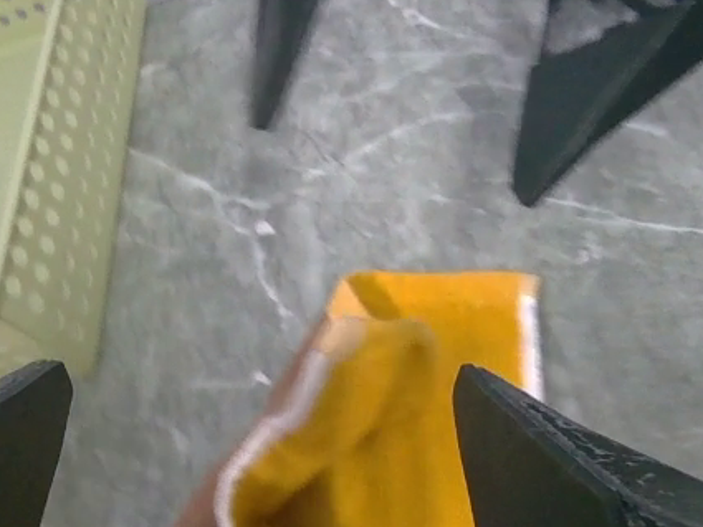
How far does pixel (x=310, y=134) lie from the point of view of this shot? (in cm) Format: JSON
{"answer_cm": 36.7}
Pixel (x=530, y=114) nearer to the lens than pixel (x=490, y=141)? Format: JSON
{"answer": true}
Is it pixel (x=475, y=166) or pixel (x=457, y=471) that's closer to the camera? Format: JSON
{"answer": "pixel (x=457, y=471)"}
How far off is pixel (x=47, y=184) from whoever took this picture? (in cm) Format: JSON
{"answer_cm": 31.8}
